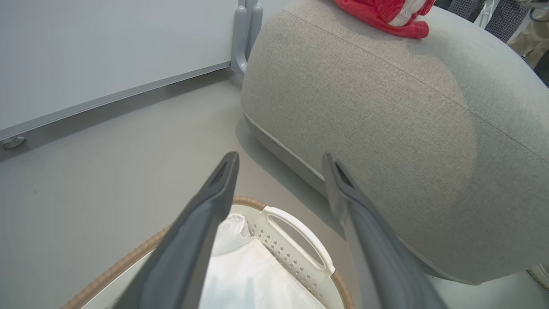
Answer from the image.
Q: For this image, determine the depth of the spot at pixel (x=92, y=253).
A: 312 millimeters
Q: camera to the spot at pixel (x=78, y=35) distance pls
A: 340 millimeters
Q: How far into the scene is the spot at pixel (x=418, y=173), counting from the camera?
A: 276 millimeters
